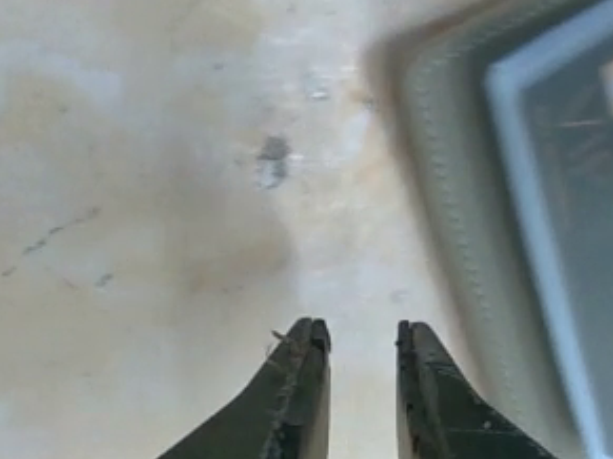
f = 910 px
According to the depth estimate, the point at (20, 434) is 16 cm from the camera.
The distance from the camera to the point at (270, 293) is 17 cm.
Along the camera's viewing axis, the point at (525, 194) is 17 cm out.
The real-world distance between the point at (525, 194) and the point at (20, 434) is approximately 10 cm.
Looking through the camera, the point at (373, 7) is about 16 cm away.
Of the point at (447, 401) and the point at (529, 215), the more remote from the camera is the point at (529, 215).
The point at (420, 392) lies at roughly 11 cm from the camera.
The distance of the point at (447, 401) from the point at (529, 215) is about 7 cm.
